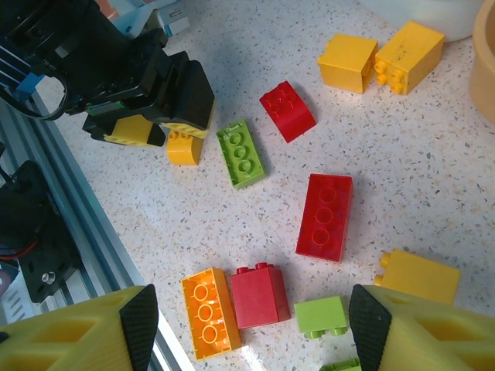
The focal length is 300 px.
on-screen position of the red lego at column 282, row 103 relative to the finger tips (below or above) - Above
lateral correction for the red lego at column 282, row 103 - Right 1.1 inches
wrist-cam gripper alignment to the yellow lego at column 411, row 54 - Right 4.8 inches, up 2.5 inches
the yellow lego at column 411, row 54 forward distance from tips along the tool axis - 7.2 inches
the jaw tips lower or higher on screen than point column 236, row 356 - Higher
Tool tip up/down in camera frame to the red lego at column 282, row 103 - Up
